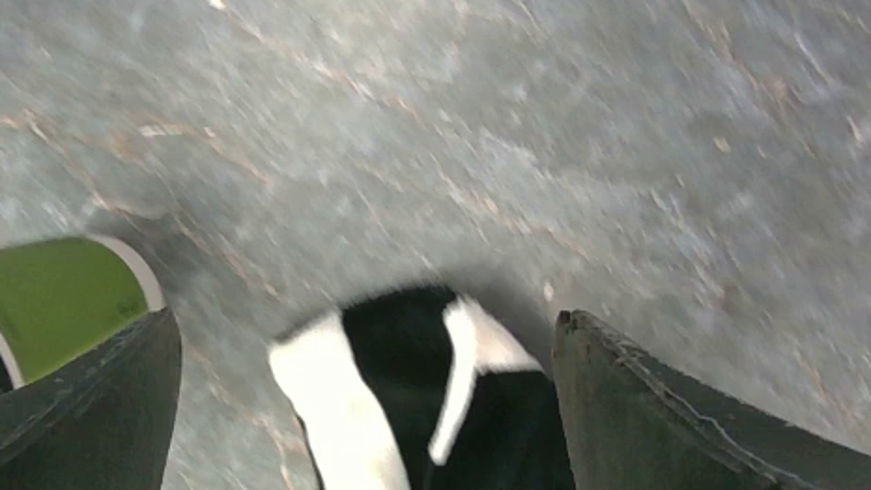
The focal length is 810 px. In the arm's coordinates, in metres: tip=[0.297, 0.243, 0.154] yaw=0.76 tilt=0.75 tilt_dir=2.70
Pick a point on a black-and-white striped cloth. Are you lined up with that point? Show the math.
Black-and-white striped cloth: pixel (419, 391)
Where the gripper would land if lowered vertically: (503, 207)
Offset right in the picture: about -0.027 m
Offset up in the picture: about -0.069 m
Picture right, in the arm's axes = (cos(yaw), sin(yaw)) = (cos(0.76), sin(0.76)) = (0.725, 0.689)
Picture up, in the arm's axes = (-sin(yaw), cos(yaw)) = (-0.689, 0.725)
Move = offset right * picture right + offset up * picture up = -0.027 * (0.725, 0.689) + (-0.069) * (-0.689, 0.725) = (0.028, -0.069) m
New position = tip + move = (0.297, 0.243) + (0.028, -0.069) = (0.325, 0.174) m
Length of the move = sqrt(0.028^2 + (-0.069)^2) = 0.074 m
Lined up (within 0.02 m)? 0.074 >= 0.02, so no
